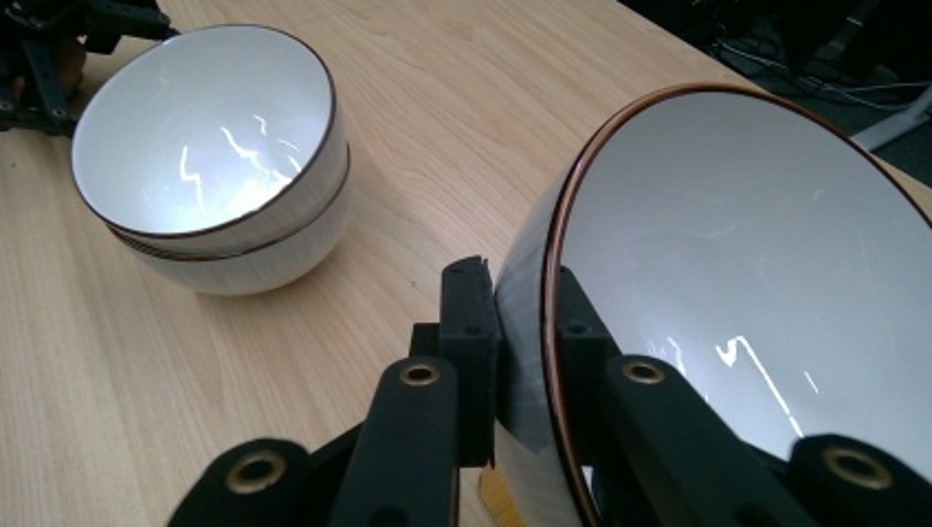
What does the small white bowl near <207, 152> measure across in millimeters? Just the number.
111
